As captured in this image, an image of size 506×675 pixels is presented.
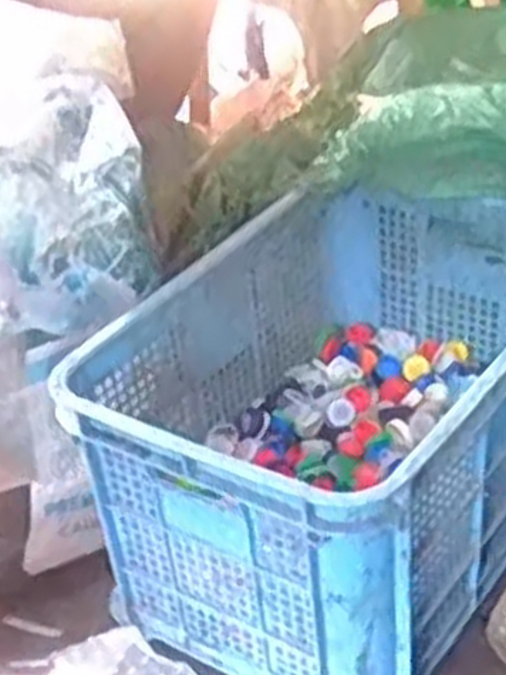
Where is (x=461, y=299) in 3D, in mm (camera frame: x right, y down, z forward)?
(243, -43, 1308)

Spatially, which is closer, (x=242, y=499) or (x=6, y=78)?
(x=242, y=499)

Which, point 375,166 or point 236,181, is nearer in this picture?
point 375,166

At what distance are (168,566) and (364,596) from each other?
22.0cm

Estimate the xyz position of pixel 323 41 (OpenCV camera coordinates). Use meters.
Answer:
(0.093, -0.385, 1.506)

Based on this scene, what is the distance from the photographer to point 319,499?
0.852 m

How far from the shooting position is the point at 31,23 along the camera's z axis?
3.835 ft

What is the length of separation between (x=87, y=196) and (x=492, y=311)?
47.7 centimetres

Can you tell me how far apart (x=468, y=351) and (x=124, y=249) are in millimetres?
431

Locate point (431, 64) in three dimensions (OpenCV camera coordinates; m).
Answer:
(0.228, -0.345, 1.461)

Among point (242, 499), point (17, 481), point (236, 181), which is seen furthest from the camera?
point (236, 181)

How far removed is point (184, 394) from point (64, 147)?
284 mm

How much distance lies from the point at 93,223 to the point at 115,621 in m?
0.419

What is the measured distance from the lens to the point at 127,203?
1.256m

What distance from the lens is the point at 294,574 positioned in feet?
3.050

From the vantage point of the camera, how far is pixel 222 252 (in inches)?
46.86

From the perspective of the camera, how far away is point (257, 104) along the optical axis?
193.8cm

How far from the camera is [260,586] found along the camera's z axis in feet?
3.193

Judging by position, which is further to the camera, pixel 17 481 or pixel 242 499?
pixel 17 481

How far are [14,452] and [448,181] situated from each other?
1.782ft

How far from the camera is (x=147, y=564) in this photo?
41.78 inches

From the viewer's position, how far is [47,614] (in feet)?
3.829

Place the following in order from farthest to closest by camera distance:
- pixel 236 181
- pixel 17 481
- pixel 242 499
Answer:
1. pixel 236 181
2. pixel 17 481
3. pixel 242 499
